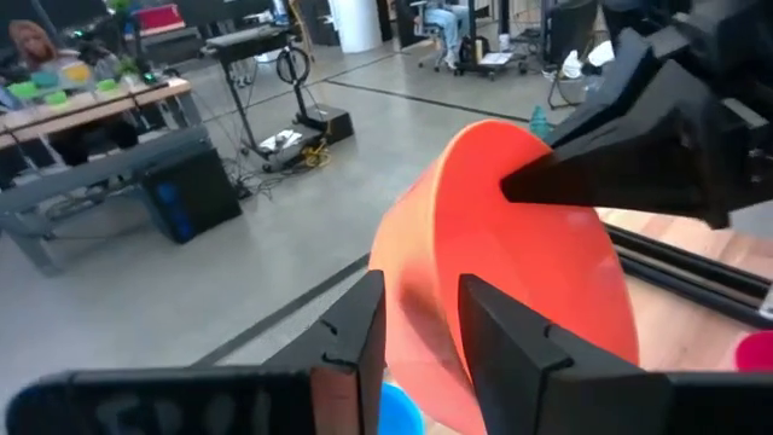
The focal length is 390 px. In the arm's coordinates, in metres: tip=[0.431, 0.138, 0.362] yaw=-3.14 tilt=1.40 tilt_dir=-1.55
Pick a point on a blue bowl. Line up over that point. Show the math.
Blue bowl: pixel (399, 409)
Going straight down, the gripper lands at: (425, 289)
Gap right in the image: about -0.028 m
Gap up in the image: about 0.179 m (measured in the arm's xy plane; from this camera angle, the point appears below the landing spot)
Image right, in the arm's axes = (cos(yaw), sin(yaw)) = (cos(-3.14), sin(-3.14)) = (-1.000, -0.002)
Image up, in the arm's axes = (-sin(yaw), cos(yaw)) = (0.002, -1.000)
Move = gap right * image right + gap up * image up = -0.028 * (-1.000, -0.002) + 0.179 * (0.002, -1.000) = (0.028, -0.179) m
Goal = tip + move = (0.431, 0.138) + (0.028, -0.179) = (0.459, -0.041) m
Length of the move = sqrt(0.028^2 + (-0.179)^2) = 0.181 m
Already lined up (within 0.02 m)? 0.181 >= 0.02, so no
